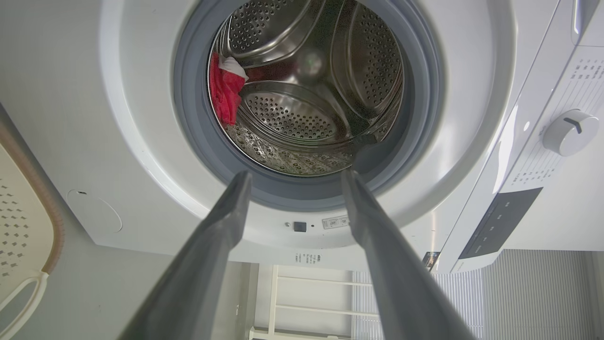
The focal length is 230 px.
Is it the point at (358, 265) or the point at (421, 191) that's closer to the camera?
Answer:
Looks like the point at (421, 191).
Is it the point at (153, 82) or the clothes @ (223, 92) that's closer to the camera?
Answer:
Looks like the point at (153, 82).
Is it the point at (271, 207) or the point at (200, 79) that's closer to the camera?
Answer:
Looks like the point at (200, 79).
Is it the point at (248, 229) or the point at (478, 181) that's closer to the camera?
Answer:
Looks like the point at (478, 181).
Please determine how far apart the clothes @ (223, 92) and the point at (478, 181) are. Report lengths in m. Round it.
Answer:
About 0.43 metres apart.
